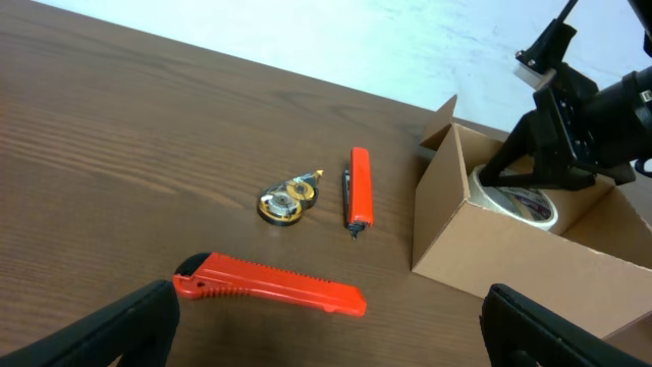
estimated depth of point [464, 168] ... 286 mm
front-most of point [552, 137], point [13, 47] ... point [552, 137]
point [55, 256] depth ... 235 mm
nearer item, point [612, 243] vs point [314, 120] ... point [612, 243]
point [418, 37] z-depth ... 548 mm
